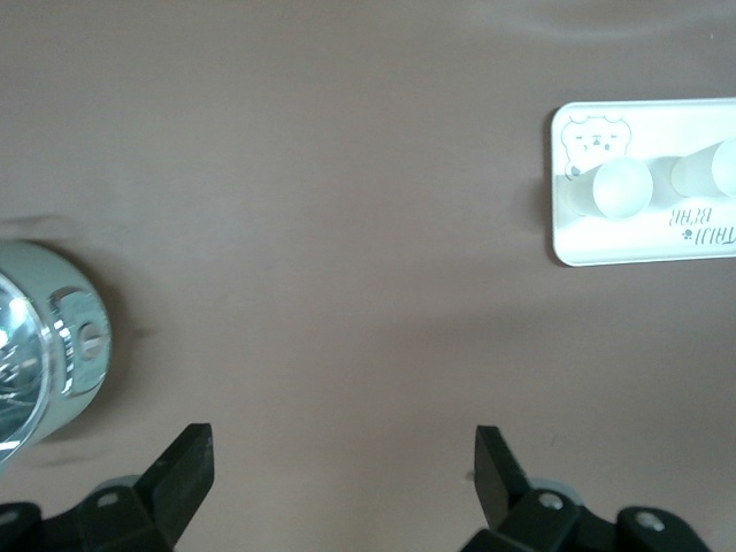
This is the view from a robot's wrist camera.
Of the point at (x=627, y=400) and the point at (x=55, y=213), the one with the larger depth is the point at (x=627, y=400).
As the crow flies, the point at (x=638, y=253) to the point at (x=55, y=213) is 0.786 m.
Relative to the camera, the point at (x=216, y=116) sits at a depth of 0.567 m.
The image puts the point at (x=638, y=253) at a depth of 0.631 m.
The distance from the camera to the point at (x=690, y=174) comes out to 0.584 m.
From the point at (x=627, y=400) to the point at (x=263, y=444) it is 0.529 m.
In this image, the depth of the point at (x=263, y=444) is roughly 0.610 m.
The range from the camera to the point at (x=580, y=117) is 0.606 m.
